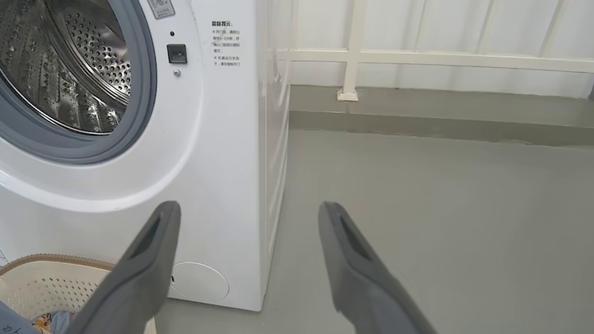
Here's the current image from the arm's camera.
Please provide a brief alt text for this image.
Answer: Gripper facing a washing machine and laundry basket
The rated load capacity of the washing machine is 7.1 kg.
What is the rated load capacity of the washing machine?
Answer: The rated load capacity of the washing machine is 7.1 kg.
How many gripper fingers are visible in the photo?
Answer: Two gripper fingers.
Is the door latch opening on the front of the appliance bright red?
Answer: No, the latch opening is black.
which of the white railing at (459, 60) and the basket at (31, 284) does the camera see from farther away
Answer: The white railing
